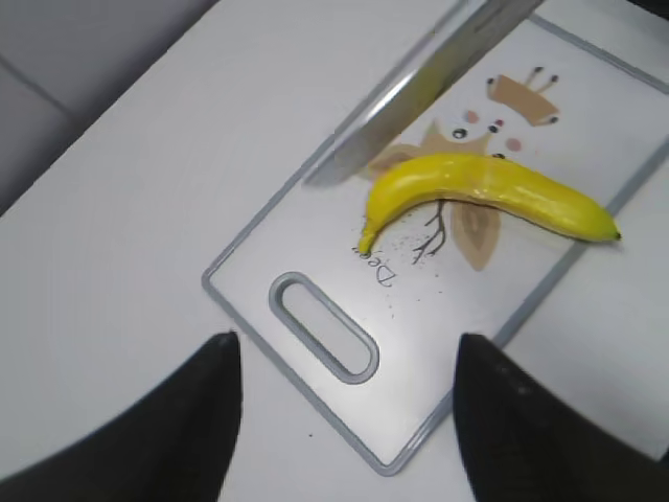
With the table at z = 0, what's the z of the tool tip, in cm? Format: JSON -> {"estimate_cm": 28.0}
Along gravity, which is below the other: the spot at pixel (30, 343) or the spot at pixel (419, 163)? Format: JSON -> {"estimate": "spot at pixel (30, 343)"}
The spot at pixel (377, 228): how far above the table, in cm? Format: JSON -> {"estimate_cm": 1.7}
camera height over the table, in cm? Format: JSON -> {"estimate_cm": 40.1}
